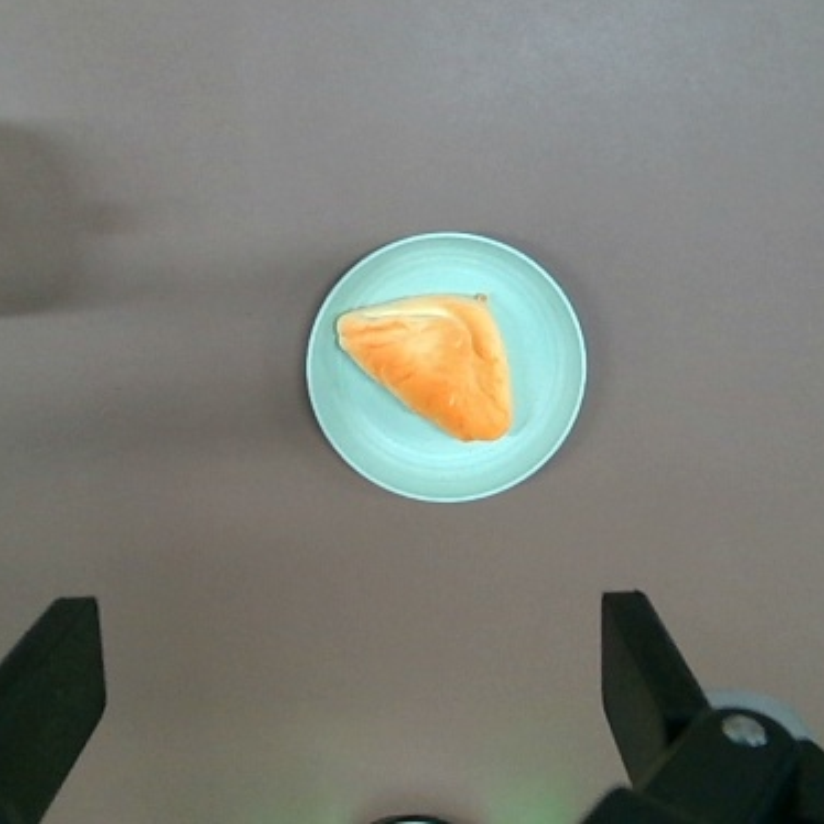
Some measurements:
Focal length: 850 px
Find the depth of the plate near <371, 428>. (in mm) Return JSON. -> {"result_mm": 629}
300 mm: is the plate near <371, 428> wider than that? Return JSON. -> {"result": false}
